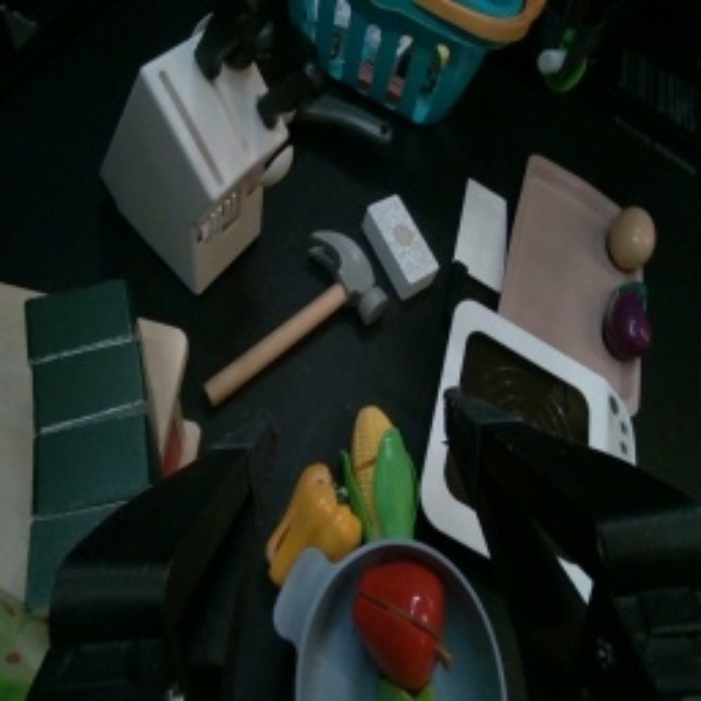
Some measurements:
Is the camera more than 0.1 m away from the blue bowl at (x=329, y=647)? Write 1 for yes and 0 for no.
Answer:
1
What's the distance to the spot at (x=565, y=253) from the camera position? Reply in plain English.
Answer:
0.455 m or so.
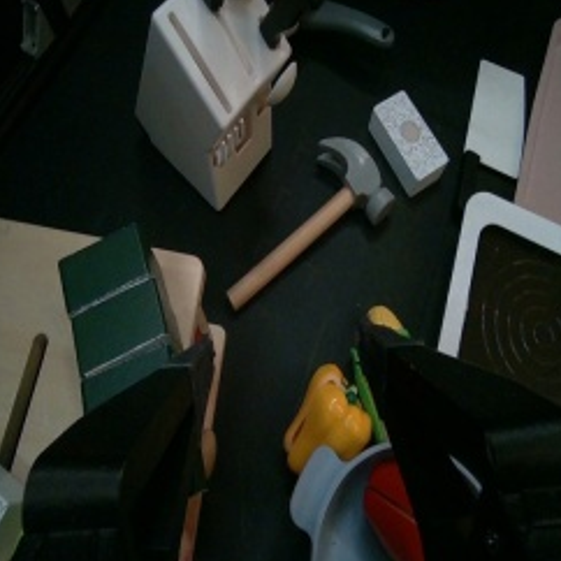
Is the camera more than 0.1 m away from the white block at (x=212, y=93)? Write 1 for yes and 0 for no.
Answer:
1
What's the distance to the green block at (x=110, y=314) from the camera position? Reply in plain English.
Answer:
0.146 m or so.
